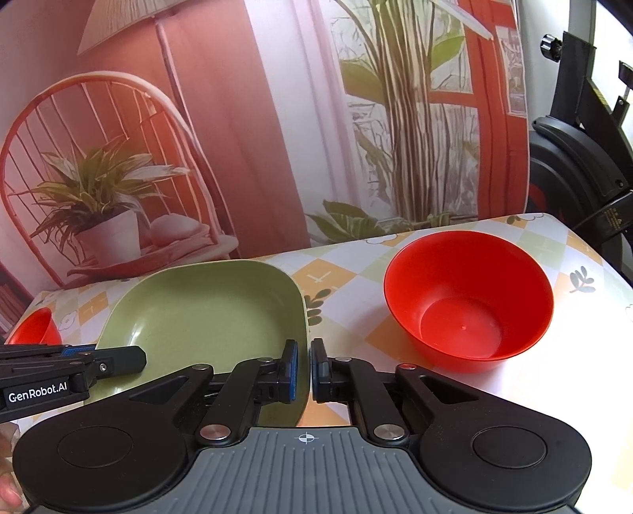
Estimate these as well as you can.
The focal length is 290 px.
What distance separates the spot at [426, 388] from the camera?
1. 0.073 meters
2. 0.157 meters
1

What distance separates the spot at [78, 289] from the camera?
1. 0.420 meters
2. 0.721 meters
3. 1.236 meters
1

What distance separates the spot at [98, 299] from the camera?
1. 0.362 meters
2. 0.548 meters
1

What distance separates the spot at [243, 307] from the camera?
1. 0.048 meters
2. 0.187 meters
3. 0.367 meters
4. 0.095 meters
2

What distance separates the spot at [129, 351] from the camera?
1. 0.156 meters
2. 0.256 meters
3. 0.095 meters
1

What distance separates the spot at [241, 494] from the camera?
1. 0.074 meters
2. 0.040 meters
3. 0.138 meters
2

